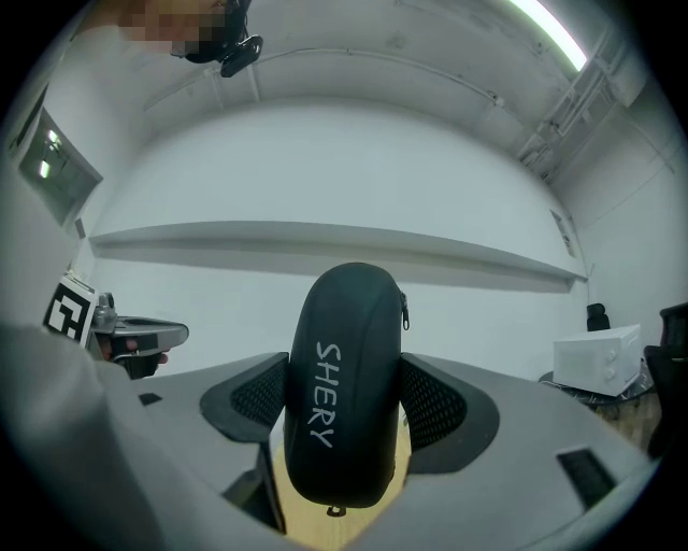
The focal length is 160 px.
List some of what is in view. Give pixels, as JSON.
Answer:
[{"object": "case", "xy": [345, 398]}]

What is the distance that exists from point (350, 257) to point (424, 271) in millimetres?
357

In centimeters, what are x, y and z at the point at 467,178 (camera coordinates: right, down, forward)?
(71.7, -55.9, 73.3)

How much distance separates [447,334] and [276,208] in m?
0.924

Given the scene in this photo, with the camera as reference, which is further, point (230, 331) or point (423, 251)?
point (423, 251)

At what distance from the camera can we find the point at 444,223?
641 millimetres

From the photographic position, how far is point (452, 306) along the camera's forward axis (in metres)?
0.694

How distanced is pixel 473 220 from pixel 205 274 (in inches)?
52.88

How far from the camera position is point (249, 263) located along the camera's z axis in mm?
673

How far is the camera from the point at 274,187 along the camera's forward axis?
2.030ft

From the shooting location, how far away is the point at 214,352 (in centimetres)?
55.0

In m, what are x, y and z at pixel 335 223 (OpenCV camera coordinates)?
(-0.032, -0.189, 0.591)

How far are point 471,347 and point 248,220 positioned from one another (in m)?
1.158

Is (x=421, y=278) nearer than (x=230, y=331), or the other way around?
(x=230, y=331)

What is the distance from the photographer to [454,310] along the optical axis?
68.9 cm

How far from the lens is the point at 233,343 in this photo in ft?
1.868

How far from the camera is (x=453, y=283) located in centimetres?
72.8
